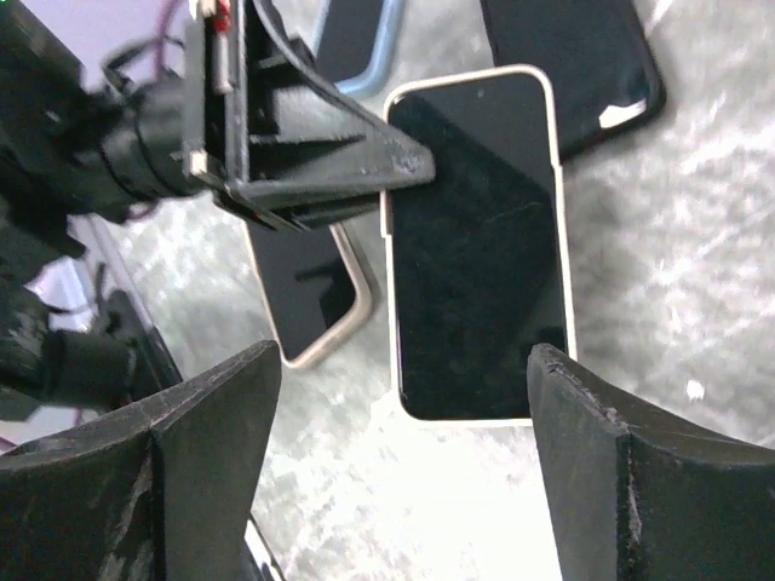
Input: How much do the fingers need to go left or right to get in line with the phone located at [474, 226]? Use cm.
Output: 2.6 right
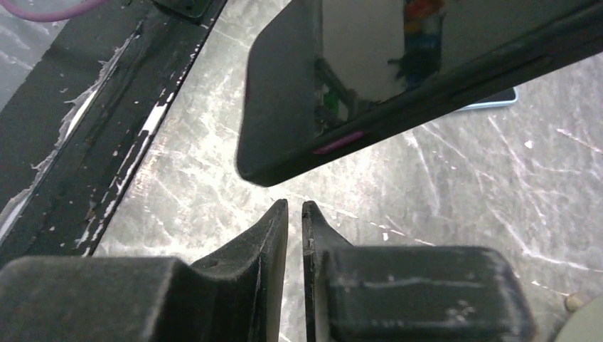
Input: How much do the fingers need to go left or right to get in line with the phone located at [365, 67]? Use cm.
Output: 2.1 right
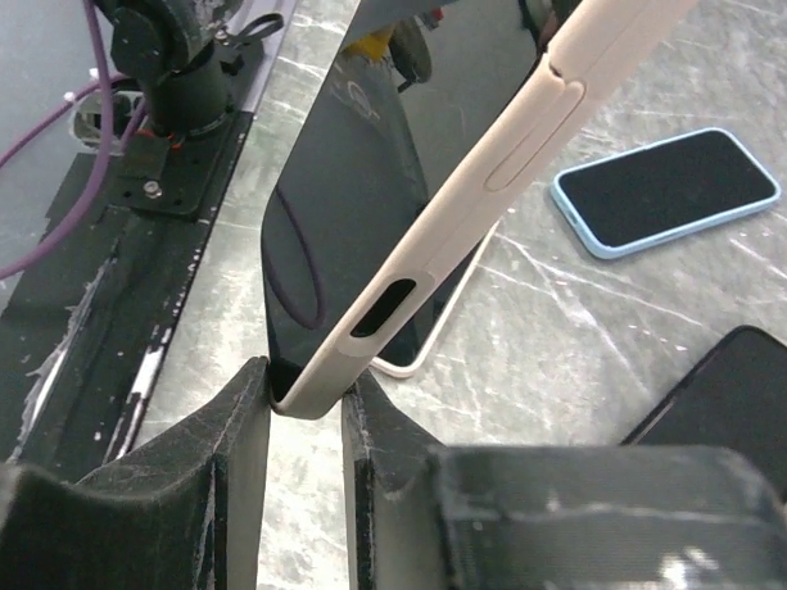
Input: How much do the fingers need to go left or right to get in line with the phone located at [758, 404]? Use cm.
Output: 25.4 right
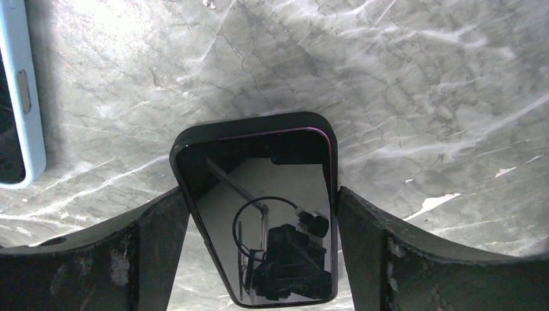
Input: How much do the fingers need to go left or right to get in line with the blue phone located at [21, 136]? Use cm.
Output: 9.8 left
